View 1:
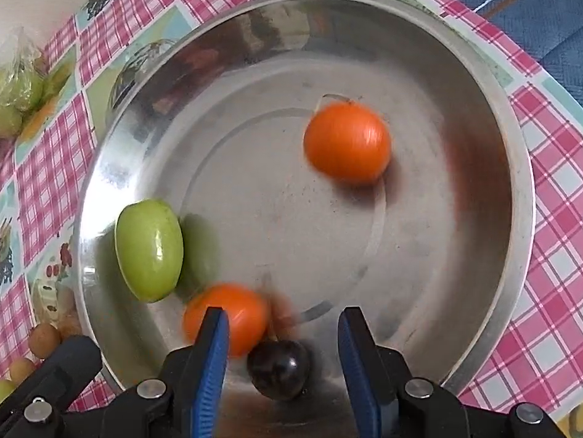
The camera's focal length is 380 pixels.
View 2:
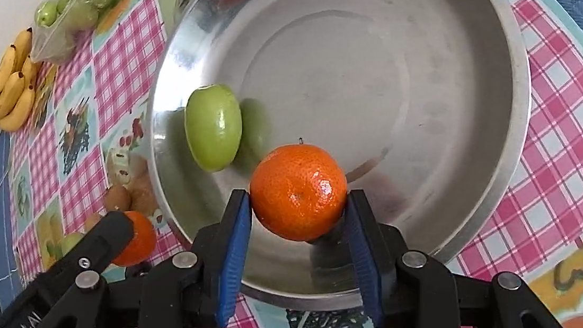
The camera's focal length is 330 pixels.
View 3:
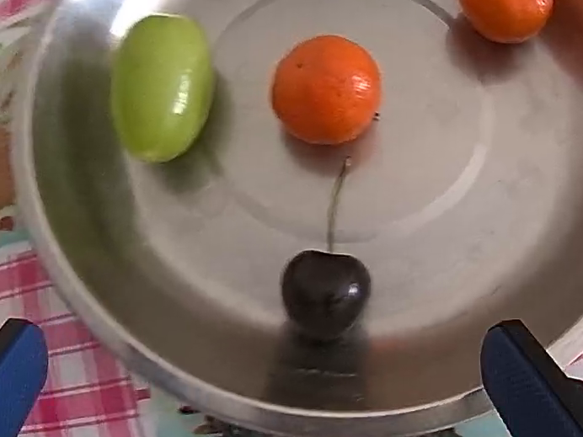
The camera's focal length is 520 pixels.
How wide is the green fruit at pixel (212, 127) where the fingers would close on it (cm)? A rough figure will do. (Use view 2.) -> ~4 cm
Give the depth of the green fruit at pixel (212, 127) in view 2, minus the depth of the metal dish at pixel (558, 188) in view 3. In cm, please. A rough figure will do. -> 3 cm
